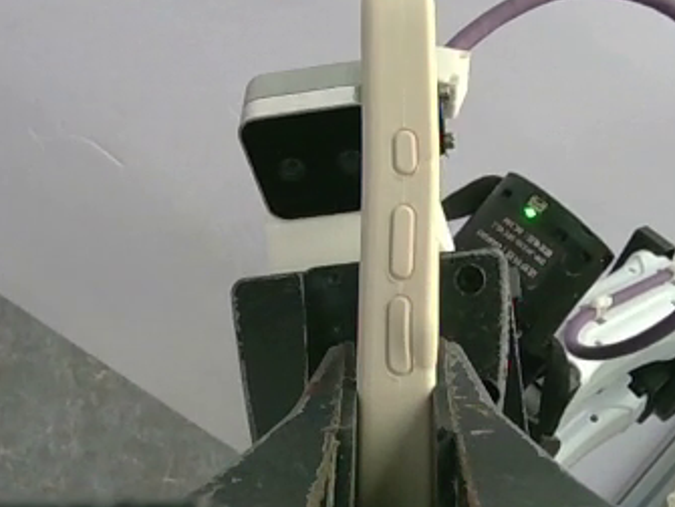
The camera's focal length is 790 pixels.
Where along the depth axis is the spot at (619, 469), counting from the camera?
79.5 centimeters
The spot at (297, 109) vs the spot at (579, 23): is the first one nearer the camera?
yes
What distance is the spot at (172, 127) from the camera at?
78.9 centimeters
